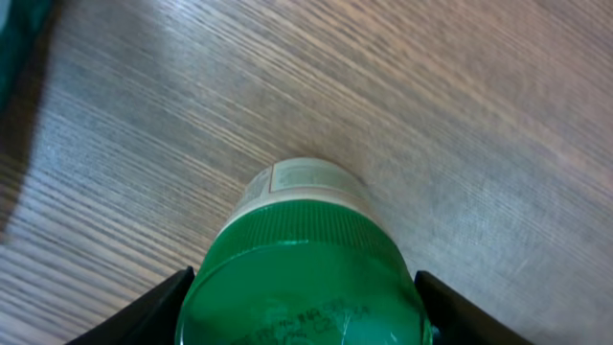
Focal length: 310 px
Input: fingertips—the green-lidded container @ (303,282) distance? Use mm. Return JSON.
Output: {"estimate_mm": 29}
